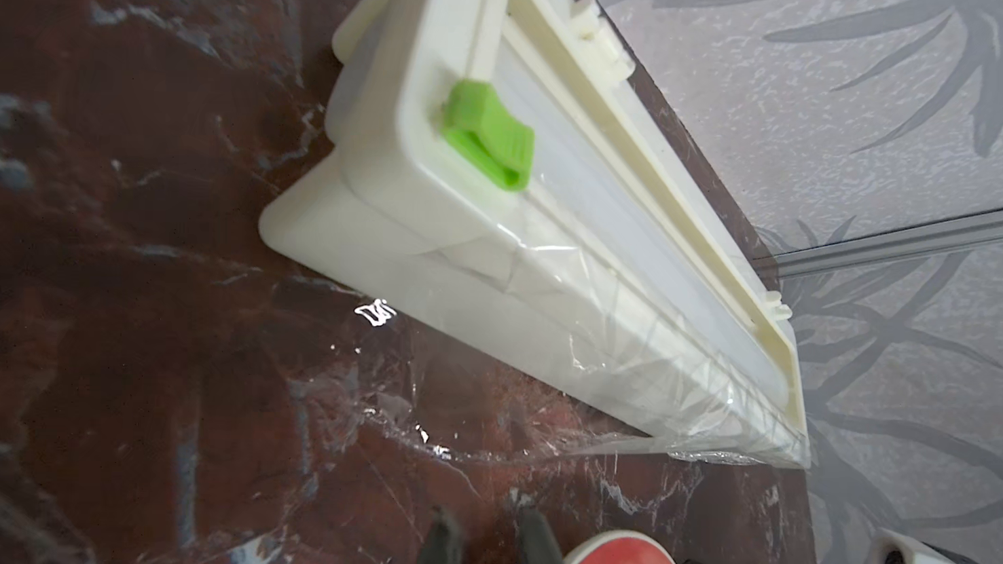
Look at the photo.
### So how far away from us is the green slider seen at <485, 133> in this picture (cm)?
8.7 centimetres.

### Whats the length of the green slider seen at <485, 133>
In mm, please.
21 millimetres.

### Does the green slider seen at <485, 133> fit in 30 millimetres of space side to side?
Yes.

